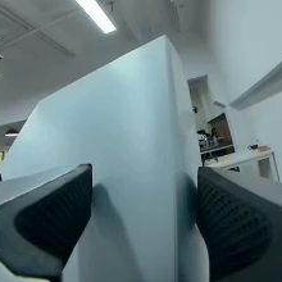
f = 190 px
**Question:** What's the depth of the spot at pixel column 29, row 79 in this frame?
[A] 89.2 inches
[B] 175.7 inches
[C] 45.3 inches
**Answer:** [B] 175.7 inches

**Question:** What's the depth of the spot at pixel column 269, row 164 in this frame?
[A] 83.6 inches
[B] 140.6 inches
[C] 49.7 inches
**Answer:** [A] 83.6 inches

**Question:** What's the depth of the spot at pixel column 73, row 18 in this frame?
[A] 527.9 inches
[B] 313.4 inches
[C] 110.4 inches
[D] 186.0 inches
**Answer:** [C] 110.4 inches

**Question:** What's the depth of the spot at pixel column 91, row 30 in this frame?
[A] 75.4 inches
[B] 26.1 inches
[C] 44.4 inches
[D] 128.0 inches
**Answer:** [D] 128.0 inches

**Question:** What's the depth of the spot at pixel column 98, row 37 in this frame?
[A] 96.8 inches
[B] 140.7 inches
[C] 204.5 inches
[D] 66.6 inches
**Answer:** [B] 140.7 inches

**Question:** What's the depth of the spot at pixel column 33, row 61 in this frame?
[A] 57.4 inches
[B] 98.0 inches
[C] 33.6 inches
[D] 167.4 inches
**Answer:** [D] 167.4 inches

